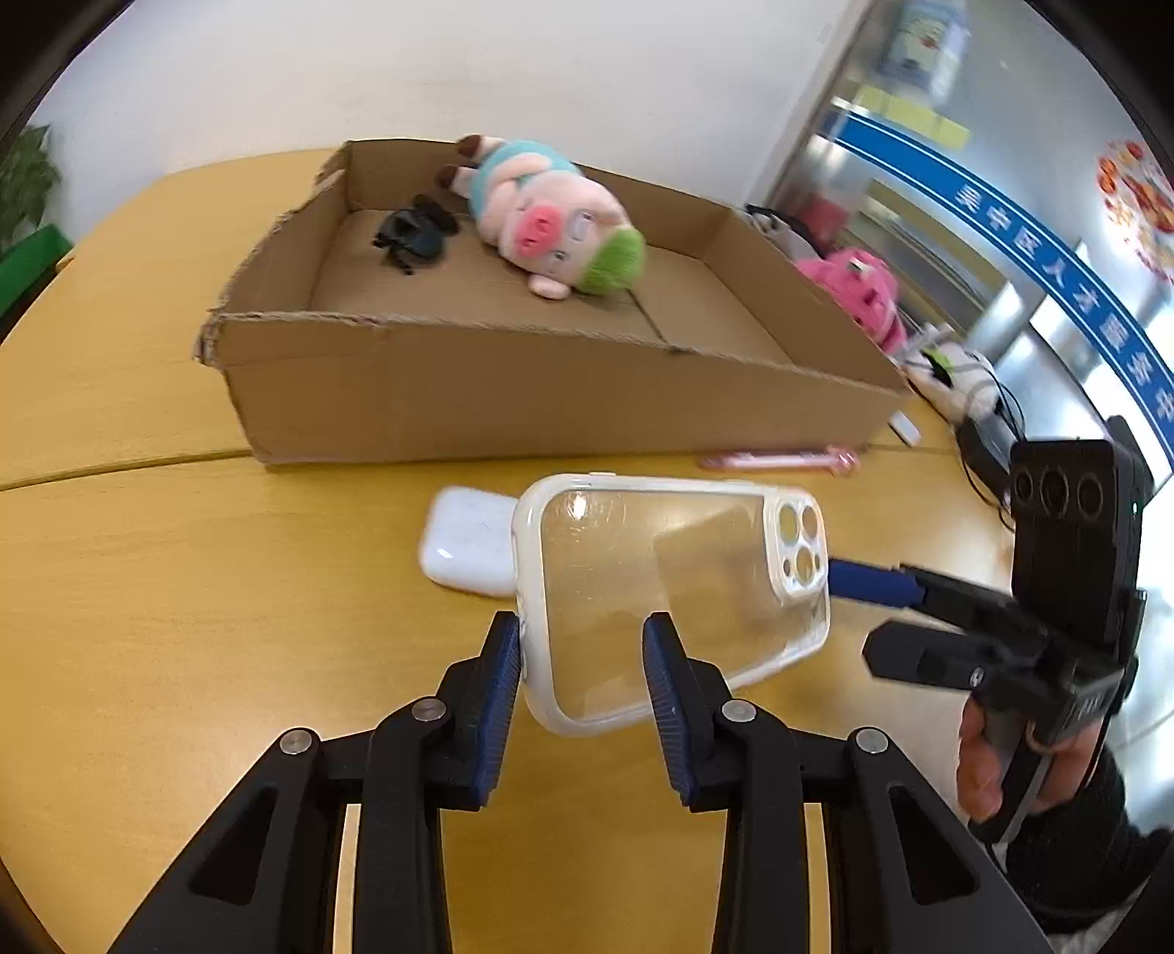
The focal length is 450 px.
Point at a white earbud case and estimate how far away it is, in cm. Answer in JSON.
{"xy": [470, 540], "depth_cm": 16.6}
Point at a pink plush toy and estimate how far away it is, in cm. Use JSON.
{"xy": [859, 290], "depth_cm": 49.4}
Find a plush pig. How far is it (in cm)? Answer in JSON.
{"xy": [551, 221], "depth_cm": 27.1}
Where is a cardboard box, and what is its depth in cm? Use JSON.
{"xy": [514, 397], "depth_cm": 16.7}
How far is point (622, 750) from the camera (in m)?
0.152
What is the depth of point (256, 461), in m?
0.172
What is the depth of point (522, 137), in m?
0.653
